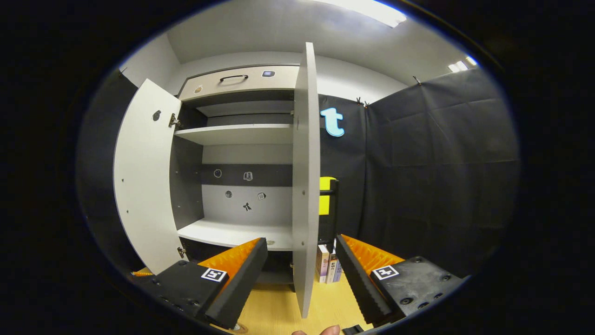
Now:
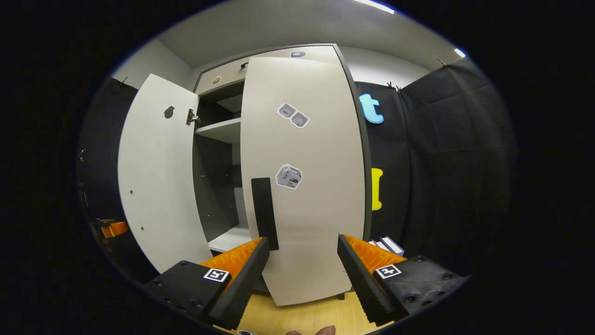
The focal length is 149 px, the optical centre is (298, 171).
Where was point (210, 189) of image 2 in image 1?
[182, 184]
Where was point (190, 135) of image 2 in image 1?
[170, 136]
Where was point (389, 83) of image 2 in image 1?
[358, 99]
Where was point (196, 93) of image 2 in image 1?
[179, 99]
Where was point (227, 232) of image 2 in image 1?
[194, 223]
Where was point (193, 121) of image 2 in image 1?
[174, 124]
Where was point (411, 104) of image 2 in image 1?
[375, 120]
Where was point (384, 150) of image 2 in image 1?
[341, 161]
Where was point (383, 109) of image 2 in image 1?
[346, 123]
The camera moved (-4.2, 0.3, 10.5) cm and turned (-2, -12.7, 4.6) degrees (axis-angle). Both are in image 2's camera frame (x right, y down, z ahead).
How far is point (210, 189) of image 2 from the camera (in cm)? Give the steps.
Same point in image 1: (182, 184)
Lens distortion: too large to triangulate
Estimated depth ≈ 47.0 cm
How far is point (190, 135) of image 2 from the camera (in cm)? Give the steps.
Same point in image 1: (170, 136)
Lens distortion: too large to triangulate
Estimated depth ≈ 35.5 cm
